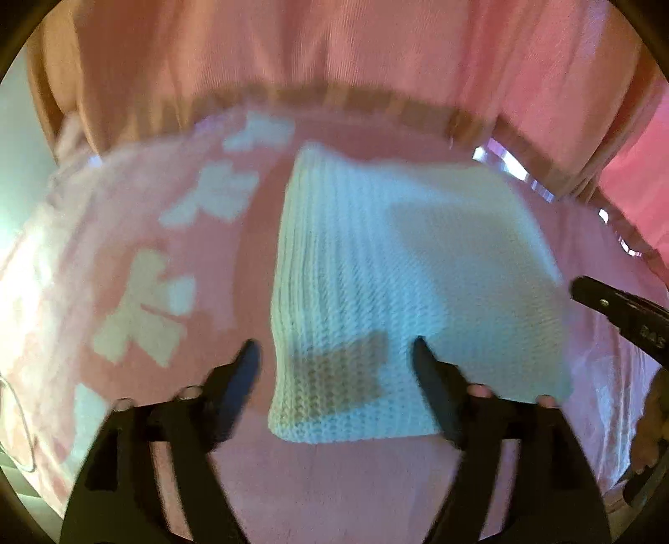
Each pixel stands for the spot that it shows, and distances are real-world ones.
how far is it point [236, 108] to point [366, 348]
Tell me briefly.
About 0.404 m apart.

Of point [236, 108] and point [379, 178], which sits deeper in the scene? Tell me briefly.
Looks like point [236, 108].

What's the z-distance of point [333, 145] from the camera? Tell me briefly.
Estimated at 0.331 m.

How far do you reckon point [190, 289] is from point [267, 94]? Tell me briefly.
Somewhere around 0.311 m.

